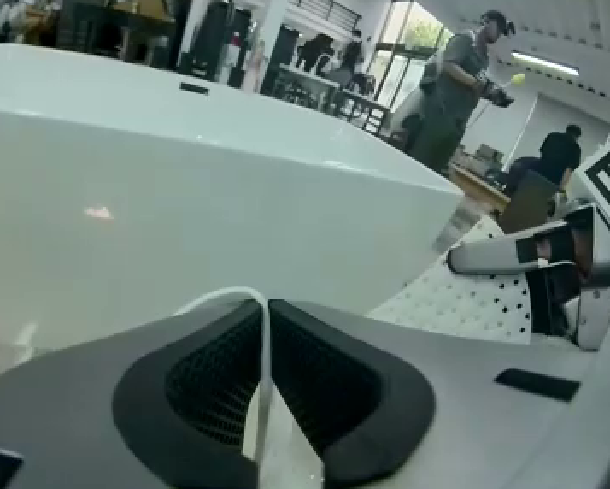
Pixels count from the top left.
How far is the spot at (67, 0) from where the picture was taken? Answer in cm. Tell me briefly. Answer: The spot at (67, 0) lies at roughly 125.1 cm from the camera.
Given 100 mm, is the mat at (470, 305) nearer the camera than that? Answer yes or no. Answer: No.
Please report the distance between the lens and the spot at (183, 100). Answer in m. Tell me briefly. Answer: Seen from the camera, the spot at (183, 100) lies at a depth of 0.732 m.
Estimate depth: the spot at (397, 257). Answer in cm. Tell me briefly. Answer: The spot at (397, 257) is at a depth of 76.8 cm.
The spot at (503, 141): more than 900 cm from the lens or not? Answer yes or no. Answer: No.
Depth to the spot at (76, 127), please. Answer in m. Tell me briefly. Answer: The distance between the lens and the spot at (76, 127) is 0.210 m.
